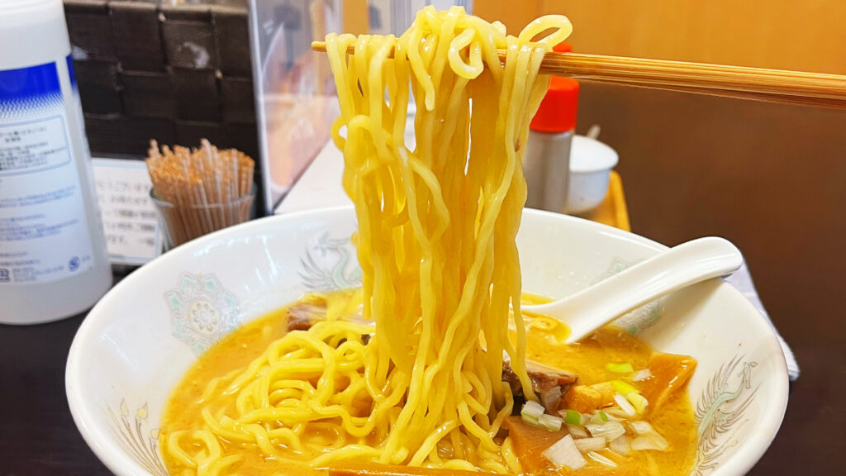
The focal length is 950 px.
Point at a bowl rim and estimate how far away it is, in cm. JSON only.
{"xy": [126, 464], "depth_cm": 27.6}
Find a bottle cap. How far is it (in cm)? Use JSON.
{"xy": [558, 102], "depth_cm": 44.8}
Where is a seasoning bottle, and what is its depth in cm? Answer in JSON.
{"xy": [553, 143], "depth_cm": 45.3}
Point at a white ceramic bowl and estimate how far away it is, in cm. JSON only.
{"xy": [589, 173], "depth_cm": 47.7}
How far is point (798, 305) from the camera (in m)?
0.432
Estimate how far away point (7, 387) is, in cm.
36.7
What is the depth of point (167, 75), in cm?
43.9
